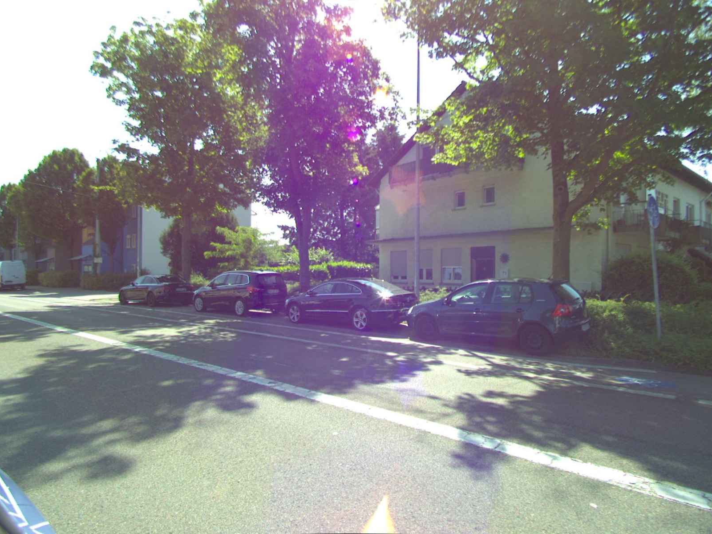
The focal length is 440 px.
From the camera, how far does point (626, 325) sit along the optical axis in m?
9.78

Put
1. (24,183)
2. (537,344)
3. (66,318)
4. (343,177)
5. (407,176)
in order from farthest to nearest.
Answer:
(24,183), (407,176), (343,177), (66,318), (537,344)

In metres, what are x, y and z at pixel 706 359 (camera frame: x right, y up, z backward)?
(5.77, -1.48, -7.32)

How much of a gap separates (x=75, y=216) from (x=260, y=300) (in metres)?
36.6

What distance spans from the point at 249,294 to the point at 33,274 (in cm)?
4646

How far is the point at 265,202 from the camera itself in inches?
675

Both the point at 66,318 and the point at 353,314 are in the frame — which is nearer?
the point at 353,314

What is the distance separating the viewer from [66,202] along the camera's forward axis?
42.2m

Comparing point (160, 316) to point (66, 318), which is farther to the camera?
point (160, 316)

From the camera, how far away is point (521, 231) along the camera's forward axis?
1780cm

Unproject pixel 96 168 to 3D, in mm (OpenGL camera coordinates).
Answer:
(-21631, 7954, -36959)

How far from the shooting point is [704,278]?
12266 millimetres

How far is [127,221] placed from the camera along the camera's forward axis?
3695 centimetres

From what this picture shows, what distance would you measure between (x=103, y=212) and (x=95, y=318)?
1018 inches

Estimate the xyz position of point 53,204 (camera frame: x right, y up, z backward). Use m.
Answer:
(-28.25, 5.73, -41.40)

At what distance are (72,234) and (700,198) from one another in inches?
2069

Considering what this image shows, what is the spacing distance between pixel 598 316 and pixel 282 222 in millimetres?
33301

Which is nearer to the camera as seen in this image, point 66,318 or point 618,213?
point 66,318

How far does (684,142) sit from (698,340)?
399 centimetres

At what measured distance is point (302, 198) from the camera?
1678 centimetres

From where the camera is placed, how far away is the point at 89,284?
3656 centimetres

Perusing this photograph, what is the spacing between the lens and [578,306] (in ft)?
28.2

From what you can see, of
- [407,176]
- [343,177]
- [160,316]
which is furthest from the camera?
[407,176]
